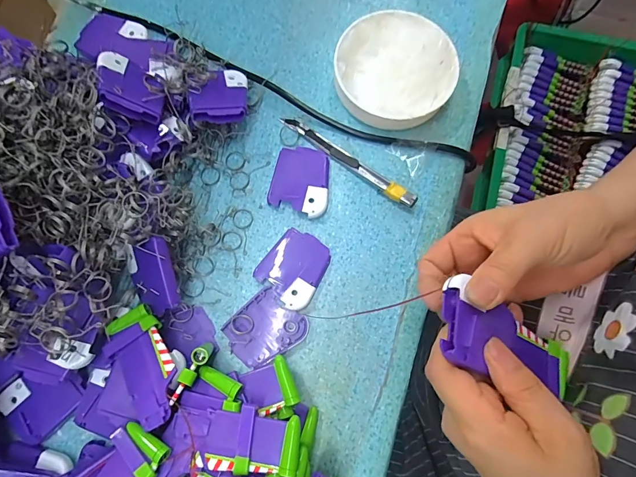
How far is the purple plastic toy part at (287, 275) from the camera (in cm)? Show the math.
Edge pixels: (327, 247), (280, 304)
Real span across the view ≈ 6.3 cm
Apparent span = √((327 - 280)² + (304 - 247)²) = 74 px
Focal length ≈ 370 px
Depth = focal length × real span / apparent span = 370 × 6.3 / 74 = 31.5 cm
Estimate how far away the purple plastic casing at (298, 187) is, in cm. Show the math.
Edge pixels: (309, 147), (309, 219)
Real span across the view ≈ 6.4 cm
Apparent span = 219 - 147 = 72 px
Depth = focal length × real span / apparent span = 370 × 6.4 / 72 = 32.9 cm
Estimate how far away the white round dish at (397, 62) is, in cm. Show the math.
Edge pixels: (333, 70), (460, 70)
Real span across the view ≈ 11.5 cm
Apparent span = 460 - 333 = 127 px
Depth = focal length × real span / apparent span = 370 × 11.5 / 127 = 33.5 cm
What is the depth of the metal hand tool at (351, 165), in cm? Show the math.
Edge pixels: (282, 121), (415, 205)
Real span across the view ≈ 13.9 cm
Apparent span = √((415 - 282)² + (205 - 121)²) = 157 px
Depth = focal length × real span / apparent span = 370 × 13.9 / 157 = 32.8 cm
